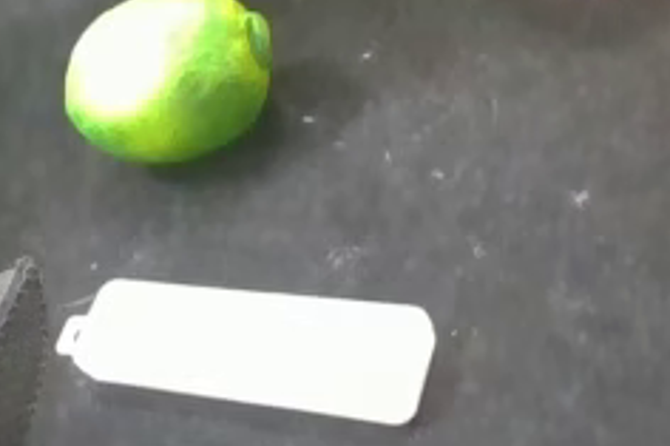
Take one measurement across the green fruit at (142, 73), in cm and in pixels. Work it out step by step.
True size ≈ 7.4 cm
Edge pixels: (69, 73), (268, 73)
Size in pixels = 268 - 69 = 199 px
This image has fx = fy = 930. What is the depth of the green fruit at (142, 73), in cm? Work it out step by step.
Depth = focal length * true size / size in pixels = 930 * 7.4 / 199 = 34.6 cm
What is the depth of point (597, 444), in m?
0.261
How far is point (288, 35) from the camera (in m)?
0.398
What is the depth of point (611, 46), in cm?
33.3
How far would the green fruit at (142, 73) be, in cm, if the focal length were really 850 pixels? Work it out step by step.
Depth = focal length * true size / size in pixels = 850 * 7.4 / 199 = 31.6 cm
